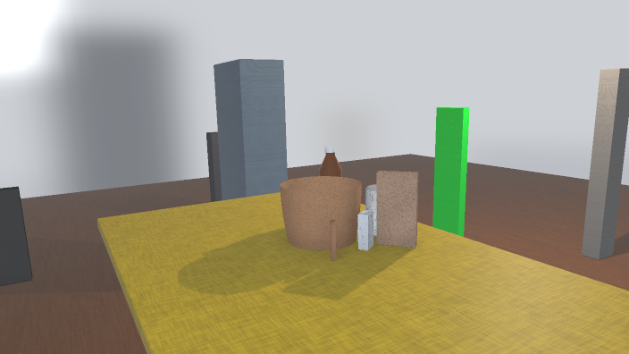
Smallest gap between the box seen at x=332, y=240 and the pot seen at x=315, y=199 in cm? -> approximately 1.1cm
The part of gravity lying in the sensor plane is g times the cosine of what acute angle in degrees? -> approximately 11 deg
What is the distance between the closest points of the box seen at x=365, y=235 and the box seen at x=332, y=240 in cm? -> approximately 5.8cm
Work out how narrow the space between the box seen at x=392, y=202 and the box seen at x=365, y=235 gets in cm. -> approximately 1.2cm
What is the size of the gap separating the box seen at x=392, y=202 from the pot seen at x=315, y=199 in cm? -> approximately 3.9cm
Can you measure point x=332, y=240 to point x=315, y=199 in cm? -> approximately 9.8cm
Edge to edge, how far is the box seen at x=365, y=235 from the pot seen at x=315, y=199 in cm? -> approximately 1.3cm
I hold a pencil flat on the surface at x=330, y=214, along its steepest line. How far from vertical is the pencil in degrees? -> approximately 5 deg
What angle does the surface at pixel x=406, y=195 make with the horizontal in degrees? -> approximately 90 deg
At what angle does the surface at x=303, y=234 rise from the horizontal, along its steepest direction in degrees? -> approximately 81 deg
